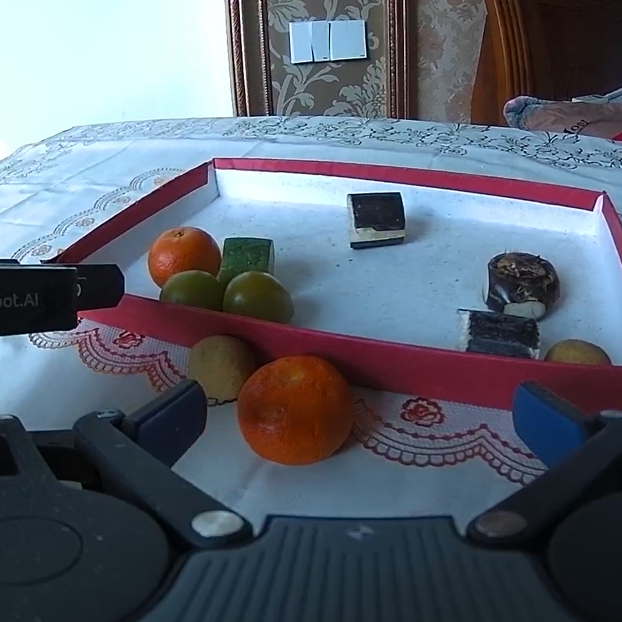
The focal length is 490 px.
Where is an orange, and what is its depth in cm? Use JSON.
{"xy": [296, 405], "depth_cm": 16.4}
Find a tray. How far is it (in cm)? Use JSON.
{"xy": [375, 311], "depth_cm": 25.9}
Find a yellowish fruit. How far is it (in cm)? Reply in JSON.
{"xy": [569, 349], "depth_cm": 18.6}
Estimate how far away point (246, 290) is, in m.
0.227
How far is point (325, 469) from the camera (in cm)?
17.2
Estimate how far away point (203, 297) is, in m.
0.229
